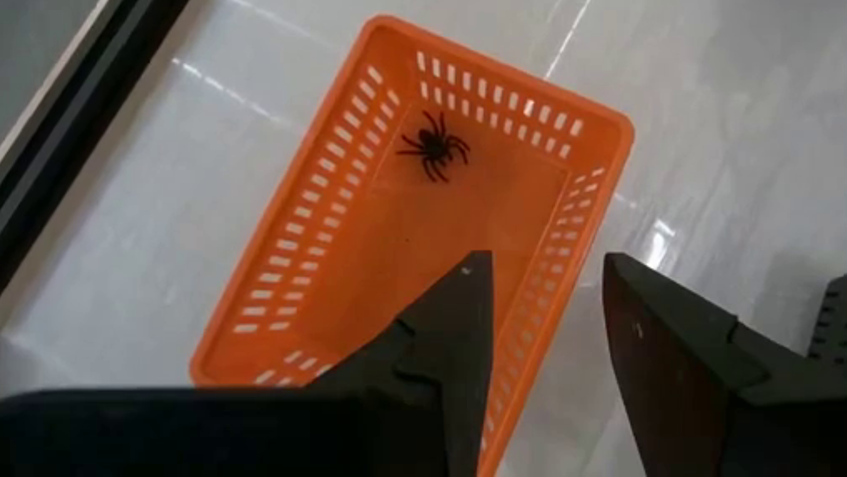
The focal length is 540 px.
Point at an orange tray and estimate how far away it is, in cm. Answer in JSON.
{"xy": [369, 227], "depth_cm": 25.1}
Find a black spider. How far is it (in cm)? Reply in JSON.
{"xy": [436, 144], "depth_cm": 25.6}
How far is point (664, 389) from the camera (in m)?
0.08
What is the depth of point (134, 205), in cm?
25.8
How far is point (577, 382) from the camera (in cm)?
24.5
